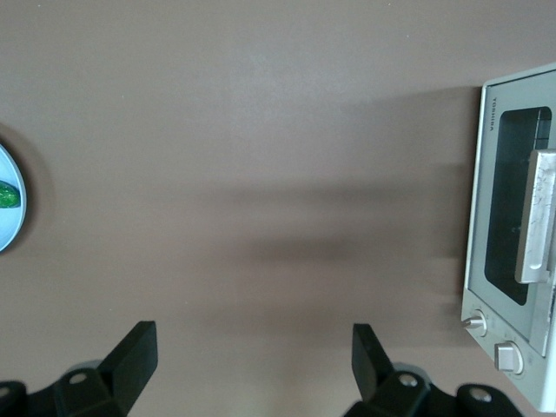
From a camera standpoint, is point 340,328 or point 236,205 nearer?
point 236,205

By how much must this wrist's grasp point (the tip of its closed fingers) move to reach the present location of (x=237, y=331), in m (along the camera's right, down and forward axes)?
(-0.066, 0.157, 0.418)

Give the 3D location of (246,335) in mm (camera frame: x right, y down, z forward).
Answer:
(-61, 218, 575)

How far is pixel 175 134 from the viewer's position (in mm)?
505

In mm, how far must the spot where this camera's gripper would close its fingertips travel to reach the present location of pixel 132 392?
58

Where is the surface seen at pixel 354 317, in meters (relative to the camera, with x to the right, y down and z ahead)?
(0.123, 0.182, 0.562)

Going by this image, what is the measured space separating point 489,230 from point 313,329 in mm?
312

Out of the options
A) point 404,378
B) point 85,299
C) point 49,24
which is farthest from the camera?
point 85,299

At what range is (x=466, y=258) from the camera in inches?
19.77

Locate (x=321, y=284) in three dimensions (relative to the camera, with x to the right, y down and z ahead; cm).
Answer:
(6.4, 12.4, 55.1)

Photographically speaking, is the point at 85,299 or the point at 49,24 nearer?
the point at 49,24

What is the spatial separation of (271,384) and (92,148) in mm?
496

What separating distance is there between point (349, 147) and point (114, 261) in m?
0.423

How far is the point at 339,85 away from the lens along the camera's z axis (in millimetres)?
485

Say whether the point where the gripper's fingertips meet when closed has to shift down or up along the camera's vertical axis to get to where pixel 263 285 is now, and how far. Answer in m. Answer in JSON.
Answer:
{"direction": "down", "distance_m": 0.073}

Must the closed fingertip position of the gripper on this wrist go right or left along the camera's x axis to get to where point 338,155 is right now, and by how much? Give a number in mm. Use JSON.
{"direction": "right", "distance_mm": 95}

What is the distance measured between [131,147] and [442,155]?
473mm

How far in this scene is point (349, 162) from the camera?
507mm

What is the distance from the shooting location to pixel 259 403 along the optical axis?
60.4 centimetres

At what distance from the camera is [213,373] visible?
0.592 metres

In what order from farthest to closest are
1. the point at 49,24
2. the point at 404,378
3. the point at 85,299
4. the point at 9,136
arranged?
the point at 85,299 → the point at 9,136 → the point at 49,24 → the point at 404,378

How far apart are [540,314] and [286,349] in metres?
0.374

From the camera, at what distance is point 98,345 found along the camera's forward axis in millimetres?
586

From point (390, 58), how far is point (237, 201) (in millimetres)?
307

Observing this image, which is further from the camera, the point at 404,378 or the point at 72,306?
the point at 72,306

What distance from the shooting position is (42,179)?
526 mm

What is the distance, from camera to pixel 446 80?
1.569 feet
